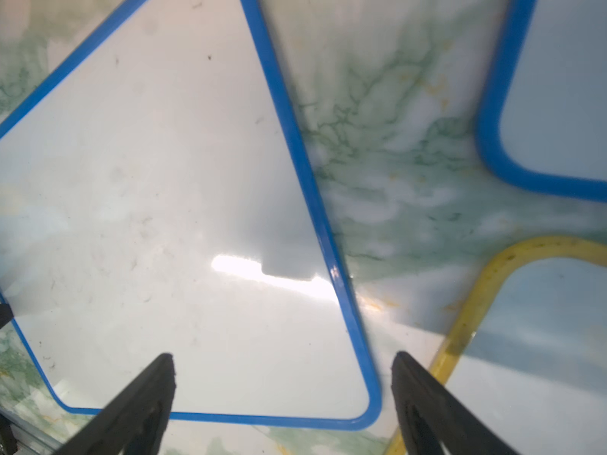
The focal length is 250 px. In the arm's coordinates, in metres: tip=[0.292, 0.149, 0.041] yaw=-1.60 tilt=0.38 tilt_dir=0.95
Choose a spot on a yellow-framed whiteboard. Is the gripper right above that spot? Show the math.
Yellow-framed whiteboard: pixel (548, 334)
Going straight down, the gripper lands at: (294, 316)
Offset right in the image: about 0.094 m
Offset up in the image: about 0.014 m (measured parallel to the ground, though from here the point appears below the landing spot)
Image right, in the arm's axes = (cos(yaw), sin(yaw)) = (cos(-1.60), sin(-1.60)) = (-0.029, -1.000)
Image up, in the arm's axes = (-sin(yaw), cos(yaw)) = (1.000, -0.029)
Move = offset right * image right + offset up * image up = 0.094 * (-0.029, -1.000) + 0.014 * (1.000, -0.029) = (0.011, -0.094) m
Target = tip + move = (0.292, 0.149) + (0.011, -0.094) = (0.303, 0.055) m
Distance to move = sqrt(0.011^2 + (-0.094)^2) = 0.095 m
Lined up (within 0.02 m)? 0.095 >= 0.02, so no
